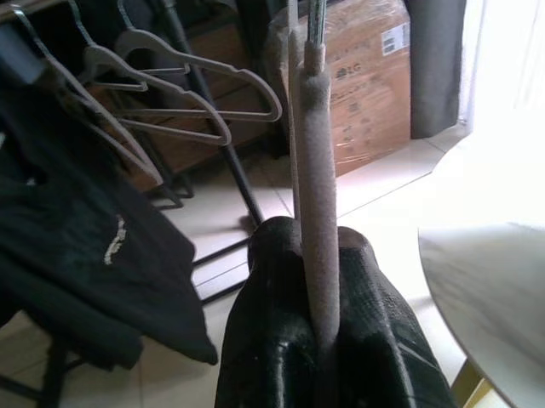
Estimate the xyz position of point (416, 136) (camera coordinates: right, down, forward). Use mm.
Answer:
(478, -224, 1125)

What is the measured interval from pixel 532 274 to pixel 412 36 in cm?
82.4

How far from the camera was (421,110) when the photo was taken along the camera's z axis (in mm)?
1062

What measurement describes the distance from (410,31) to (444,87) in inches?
8.94

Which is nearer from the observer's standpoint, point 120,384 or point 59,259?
point 59,259

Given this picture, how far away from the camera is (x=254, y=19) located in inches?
38.24

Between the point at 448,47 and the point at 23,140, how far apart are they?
41.09 inches

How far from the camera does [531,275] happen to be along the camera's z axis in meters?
0.31

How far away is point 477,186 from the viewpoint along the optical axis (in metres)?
0.41

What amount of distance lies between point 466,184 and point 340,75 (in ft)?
1.96

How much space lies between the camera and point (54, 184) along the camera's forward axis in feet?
1.61

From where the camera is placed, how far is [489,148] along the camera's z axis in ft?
1.46

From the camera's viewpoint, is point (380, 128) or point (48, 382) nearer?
point (48, 382)

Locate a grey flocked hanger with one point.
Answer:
(315, 169)

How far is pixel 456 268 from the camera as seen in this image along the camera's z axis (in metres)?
0.34

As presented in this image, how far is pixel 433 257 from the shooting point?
35.3 centimetres

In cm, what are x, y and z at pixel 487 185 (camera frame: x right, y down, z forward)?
(25.7, -2.1, 40.3)

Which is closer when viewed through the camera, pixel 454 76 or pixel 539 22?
pixel 539 22
